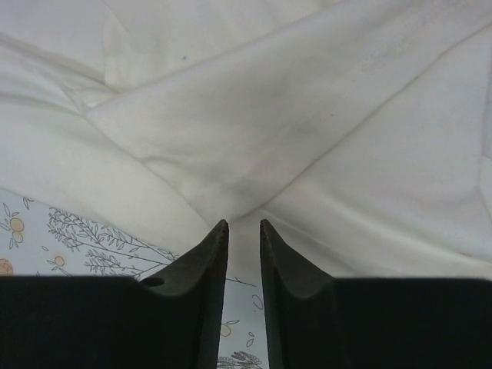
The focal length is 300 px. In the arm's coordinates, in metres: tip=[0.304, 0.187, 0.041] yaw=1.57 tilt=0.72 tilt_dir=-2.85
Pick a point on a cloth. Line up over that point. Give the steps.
Cloth: pixel (332, 119)
Spot straight below the gripper: (256, 211)
Error right in the picture ≈ 0.040 m
Error up in the picture ≈ 0.053 m
Picture right, in the arm's axes = (cos(yaw), sin(yaw)) = (cos(1.57), sin(1.57)) = (0.001, 1.000)
Picture up, in the arm's axes = (-sin(yaw), cos(yaw)) = (-1.000, 0.001)
Move = error right * picture right + error up * picture up = 0.040 * (0.001, 1.000) + 0.053 * (-1.000, 0.001) = (-0.053, 0.040) m
Goal = tip + move = (0.304, 0.187) + (-0.053, 0.040) = (0.251, 0.227) m
Distance to move = sqrt((-0.053)^2 + 0.040^2) = 0.066 m
Lined up to begin with (within 0.02 m)? 0.066 >= 0.02, so no
